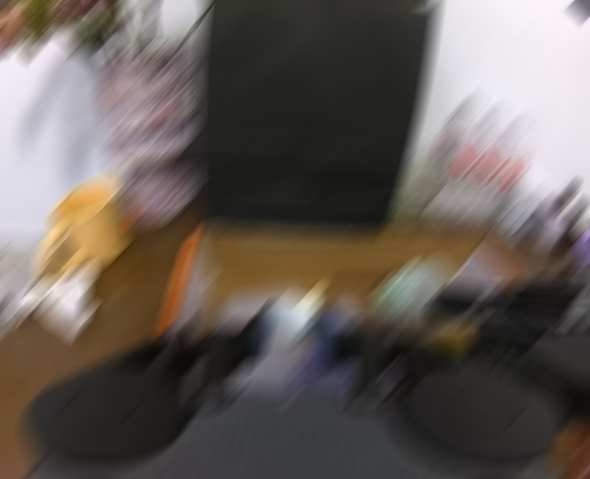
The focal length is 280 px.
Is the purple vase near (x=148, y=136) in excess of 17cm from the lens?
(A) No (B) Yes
B
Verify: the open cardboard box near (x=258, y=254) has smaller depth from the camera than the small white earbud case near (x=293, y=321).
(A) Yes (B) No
B
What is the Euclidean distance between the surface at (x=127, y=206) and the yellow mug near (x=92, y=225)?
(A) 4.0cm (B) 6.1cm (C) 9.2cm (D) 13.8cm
D
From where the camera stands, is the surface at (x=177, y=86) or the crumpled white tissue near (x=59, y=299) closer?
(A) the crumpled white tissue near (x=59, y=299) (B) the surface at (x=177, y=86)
A
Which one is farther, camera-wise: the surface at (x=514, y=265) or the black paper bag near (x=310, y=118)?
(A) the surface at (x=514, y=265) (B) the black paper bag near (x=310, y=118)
A
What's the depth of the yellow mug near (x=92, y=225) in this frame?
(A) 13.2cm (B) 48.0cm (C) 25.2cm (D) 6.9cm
C
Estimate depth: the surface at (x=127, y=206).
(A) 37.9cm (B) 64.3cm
A
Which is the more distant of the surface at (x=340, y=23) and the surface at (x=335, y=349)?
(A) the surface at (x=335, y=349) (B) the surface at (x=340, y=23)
B
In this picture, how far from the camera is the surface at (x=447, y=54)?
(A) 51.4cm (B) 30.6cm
B
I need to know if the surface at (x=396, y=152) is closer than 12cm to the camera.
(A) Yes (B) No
B
